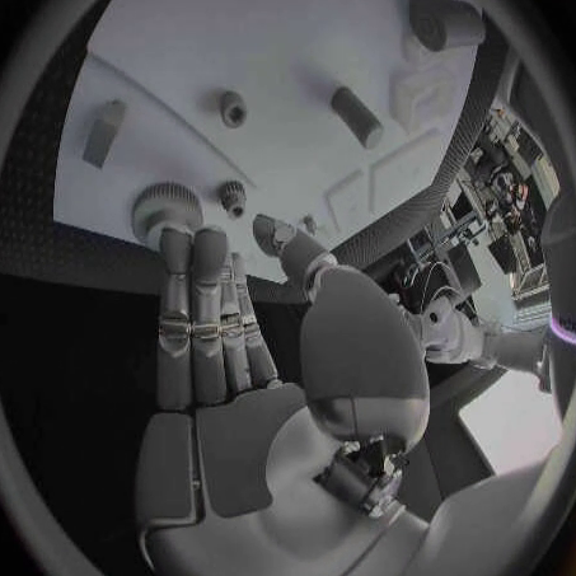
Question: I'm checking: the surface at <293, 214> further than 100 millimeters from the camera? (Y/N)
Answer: Y

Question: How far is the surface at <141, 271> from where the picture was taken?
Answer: Roughly 161 millimeters.

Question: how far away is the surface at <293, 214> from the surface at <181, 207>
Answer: Around 128 millimeters.

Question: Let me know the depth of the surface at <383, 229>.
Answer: Depth: 381 millimeters.

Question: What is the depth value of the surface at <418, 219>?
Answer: It's roughly 421 millimeters from the lens.

